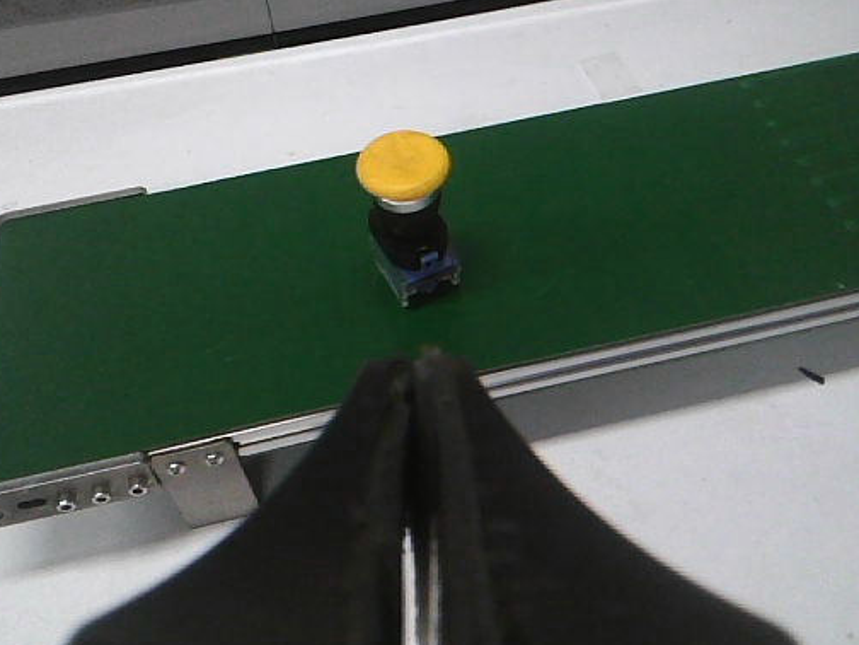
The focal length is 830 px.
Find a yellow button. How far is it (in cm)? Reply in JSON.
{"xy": [404, 166], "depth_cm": 32.3}
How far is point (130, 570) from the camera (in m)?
0.377
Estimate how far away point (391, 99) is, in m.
0.581
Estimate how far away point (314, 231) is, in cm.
41.2
